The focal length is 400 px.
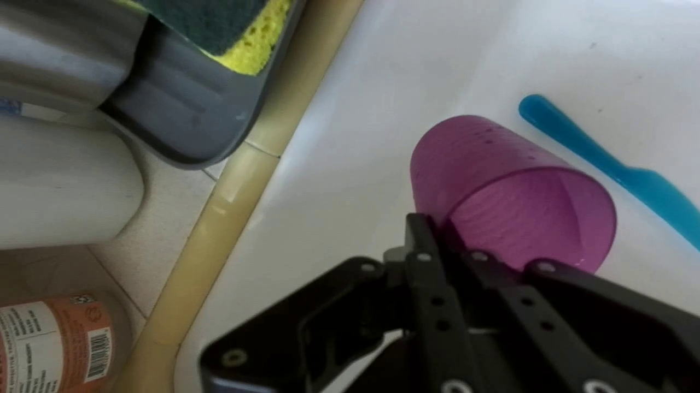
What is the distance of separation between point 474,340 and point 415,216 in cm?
7.5

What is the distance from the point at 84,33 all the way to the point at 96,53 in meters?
0.011

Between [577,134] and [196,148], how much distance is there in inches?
10.98

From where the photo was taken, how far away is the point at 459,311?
9.4 centimetres

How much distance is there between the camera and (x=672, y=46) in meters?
0.288

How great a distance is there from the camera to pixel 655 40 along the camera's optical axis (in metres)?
0.293

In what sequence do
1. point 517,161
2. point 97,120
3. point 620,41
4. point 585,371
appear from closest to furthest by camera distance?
point 585,371, point 517,161, point 97,120, point 620,41

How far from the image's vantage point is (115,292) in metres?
0.282

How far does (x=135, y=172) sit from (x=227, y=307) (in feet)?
0.362

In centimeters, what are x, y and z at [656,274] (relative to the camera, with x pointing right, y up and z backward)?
(21.7, -5.4, -28.7)

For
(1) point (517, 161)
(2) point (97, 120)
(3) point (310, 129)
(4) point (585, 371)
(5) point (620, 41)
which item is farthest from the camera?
(5) point (620, 41)

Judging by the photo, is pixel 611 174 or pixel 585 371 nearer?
pixel 585 371

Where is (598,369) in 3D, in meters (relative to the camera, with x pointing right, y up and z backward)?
(0.045, -0.031, -0.073)

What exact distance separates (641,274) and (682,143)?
0.319 feet

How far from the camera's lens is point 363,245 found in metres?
0.377

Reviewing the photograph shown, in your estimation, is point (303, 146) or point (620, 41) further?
point (620, 41)

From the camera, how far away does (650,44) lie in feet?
0.963

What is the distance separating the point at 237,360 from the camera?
0.084 metres

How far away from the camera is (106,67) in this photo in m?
0.196

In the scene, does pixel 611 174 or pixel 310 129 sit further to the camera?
pixel 611 174

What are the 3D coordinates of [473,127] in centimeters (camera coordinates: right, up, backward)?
(5.7, 3.3, -18.7)

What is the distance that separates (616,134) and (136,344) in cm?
37.5

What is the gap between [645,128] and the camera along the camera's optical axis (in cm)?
29.3
